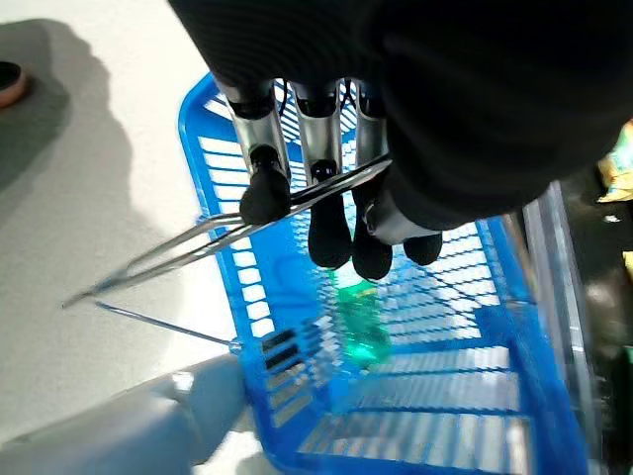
<question>Roughly how far is the spot at pixel x=322, y=59 from the spot at pixel x=475, y=173 in the actual scene?
A. 4.0 cm
B. 12.6 cm
C. 7.1 cm
D. 22.4 cm</question>
<answer>A</answer>
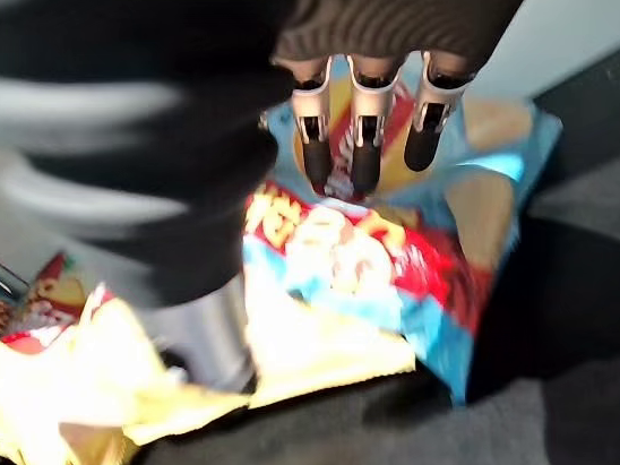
<question>Roughly how far is the spot at pixel x=388, y=11 from the spot at pixel x=84, y=248 in the actual scene?
A. 10.1 cm
B. 6.8 cm</question>
<answer>B</answer>
